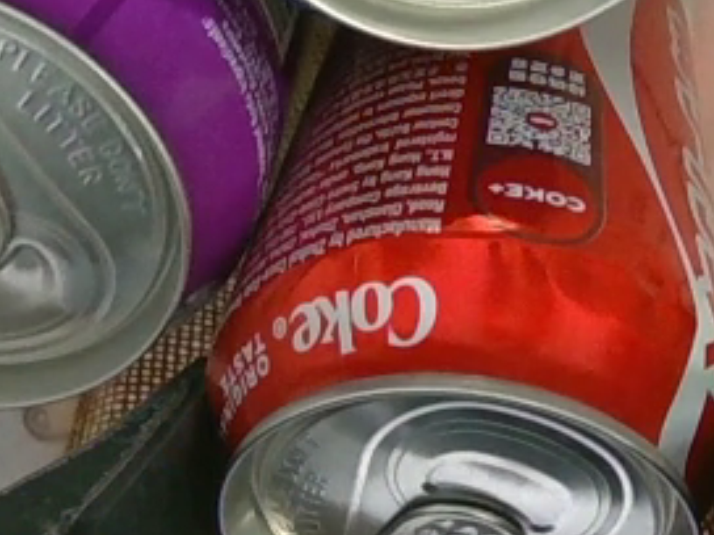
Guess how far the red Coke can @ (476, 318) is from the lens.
Roughly 0.097 metres.

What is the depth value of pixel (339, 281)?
0.104 metres.

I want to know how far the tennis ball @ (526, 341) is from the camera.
I can't see the tennis ball here.

